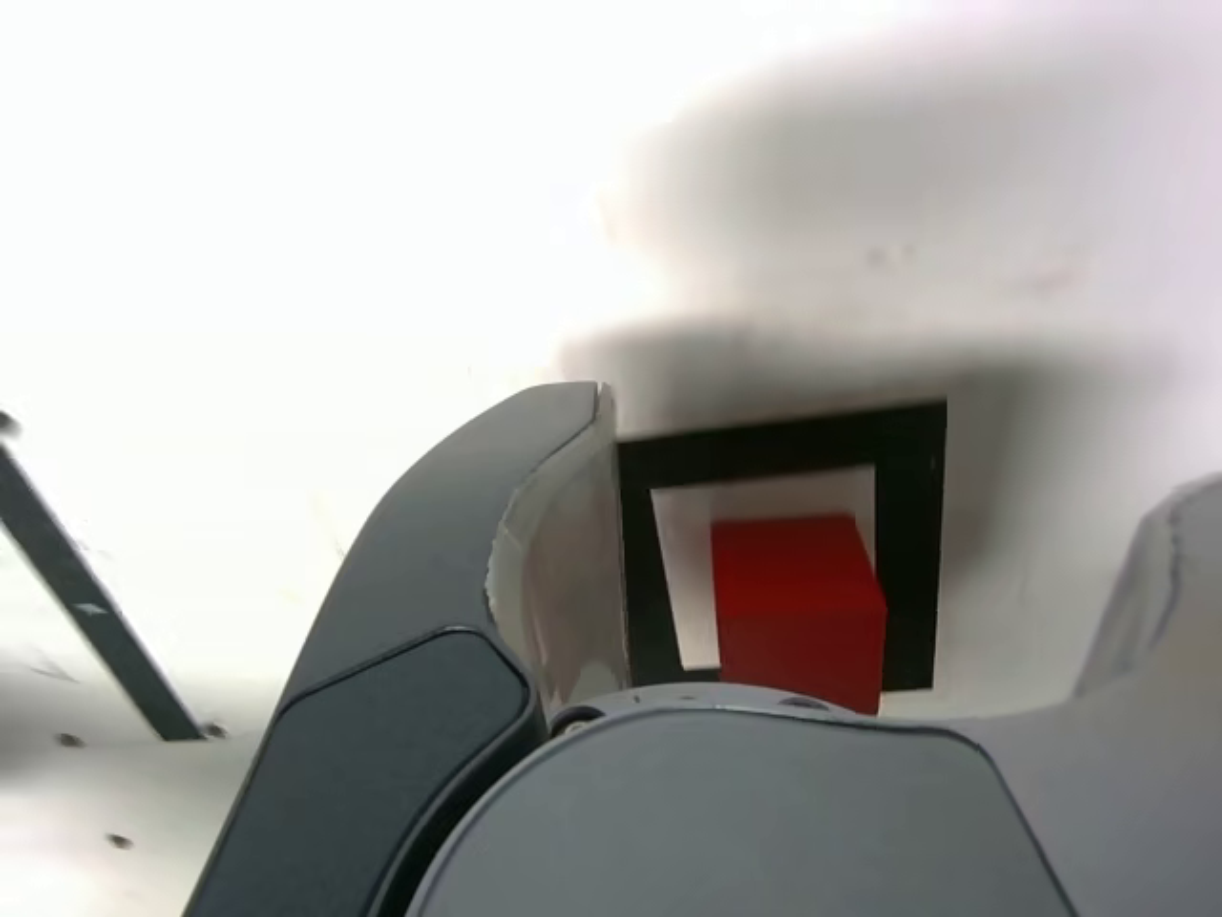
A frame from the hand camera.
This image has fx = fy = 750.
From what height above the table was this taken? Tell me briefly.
The camera is at 17.7 centimeters.
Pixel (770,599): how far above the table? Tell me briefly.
Its height is 3.5 centimeters.
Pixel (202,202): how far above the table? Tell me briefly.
Its height is 0.0 centimeters.
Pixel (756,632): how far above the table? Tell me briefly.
It's 4.2 centimeters up.
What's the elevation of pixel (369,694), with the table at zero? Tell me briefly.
It's 13.1 centimeters up.
